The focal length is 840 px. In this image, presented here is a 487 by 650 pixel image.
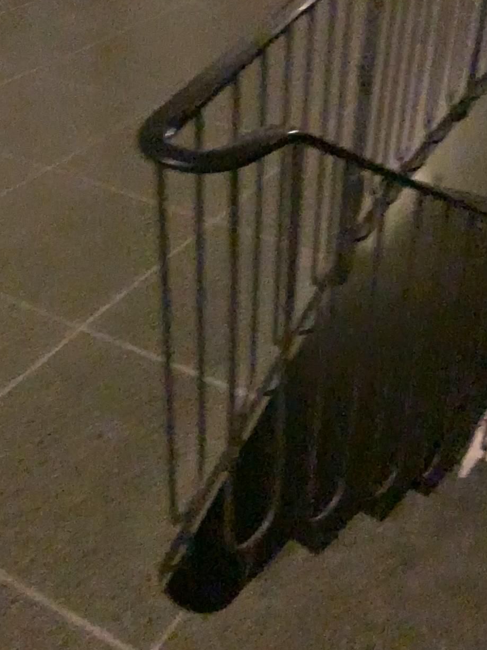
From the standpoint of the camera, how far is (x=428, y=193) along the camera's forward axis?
1682 mm

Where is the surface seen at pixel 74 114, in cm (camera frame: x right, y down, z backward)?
(-68, -85, -334)

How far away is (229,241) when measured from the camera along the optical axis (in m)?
2.17

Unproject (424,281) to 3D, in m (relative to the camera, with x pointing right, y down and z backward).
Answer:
(0.40, -0.10, -1.85)

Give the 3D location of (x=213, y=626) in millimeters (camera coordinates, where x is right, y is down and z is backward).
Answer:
(-53, 535, -1552)

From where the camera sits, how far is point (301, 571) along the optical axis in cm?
166

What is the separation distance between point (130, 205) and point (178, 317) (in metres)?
0.65

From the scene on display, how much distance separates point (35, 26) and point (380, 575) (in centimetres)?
350

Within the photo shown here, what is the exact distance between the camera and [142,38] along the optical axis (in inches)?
161

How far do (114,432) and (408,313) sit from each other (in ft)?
2.34

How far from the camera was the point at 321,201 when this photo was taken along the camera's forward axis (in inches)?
87.3

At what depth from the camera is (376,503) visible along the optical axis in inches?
80.7

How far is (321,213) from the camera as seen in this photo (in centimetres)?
219

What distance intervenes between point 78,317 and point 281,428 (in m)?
0.70

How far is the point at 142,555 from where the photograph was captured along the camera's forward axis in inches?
65.8

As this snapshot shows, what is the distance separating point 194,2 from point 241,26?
0.50 metres

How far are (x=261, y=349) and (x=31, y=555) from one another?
2.74ft

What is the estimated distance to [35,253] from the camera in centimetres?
251
